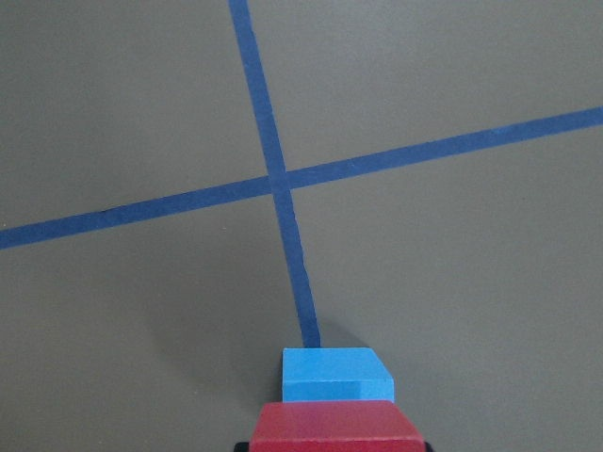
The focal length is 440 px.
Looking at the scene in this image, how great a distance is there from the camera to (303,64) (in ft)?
0.784

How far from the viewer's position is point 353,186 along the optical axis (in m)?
0.241

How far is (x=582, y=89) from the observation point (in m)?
0.245

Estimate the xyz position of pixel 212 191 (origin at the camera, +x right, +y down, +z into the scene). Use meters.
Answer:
(-0.049, -0.020, 0.238)

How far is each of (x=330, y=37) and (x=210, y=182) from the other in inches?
4.05

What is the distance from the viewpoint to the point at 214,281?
0.239 meters

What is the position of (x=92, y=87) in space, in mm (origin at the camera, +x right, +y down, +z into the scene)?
(-112, -76, 235)

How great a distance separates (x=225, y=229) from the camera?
239 mm

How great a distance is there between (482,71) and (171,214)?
18.9 centimetres

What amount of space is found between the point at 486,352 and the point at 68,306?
9.11 inches

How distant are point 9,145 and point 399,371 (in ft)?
0.803

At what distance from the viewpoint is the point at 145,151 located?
0.776ft

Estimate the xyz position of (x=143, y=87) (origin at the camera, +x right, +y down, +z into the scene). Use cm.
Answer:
(-8.5, -7.6, 23.6)

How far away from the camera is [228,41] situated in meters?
0.237

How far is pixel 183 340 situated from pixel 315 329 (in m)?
0.072

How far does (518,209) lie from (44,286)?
0.263 m

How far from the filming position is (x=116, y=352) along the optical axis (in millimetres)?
237

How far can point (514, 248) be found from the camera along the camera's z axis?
0.803ft
